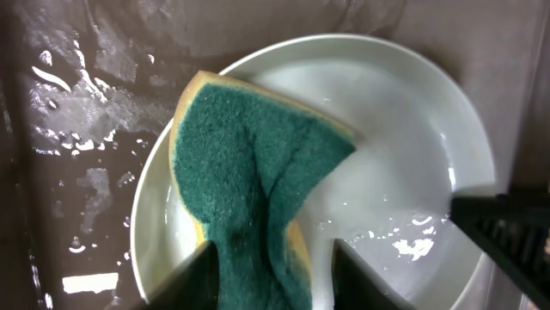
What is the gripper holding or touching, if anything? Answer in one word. Sponge
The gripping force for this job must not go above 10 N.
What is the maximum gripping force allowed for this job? 10 N
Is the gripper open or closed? Partly open
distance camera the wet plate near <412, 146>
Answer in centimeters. ~15.9 cm
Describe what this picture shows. A gripper at the bottom edge is at a folded green and yellow sponge on a wet white plate, which sits on a wet brown surface.
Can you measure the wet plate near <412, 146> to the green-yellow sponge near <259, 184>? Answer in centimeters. ~9.6 cm
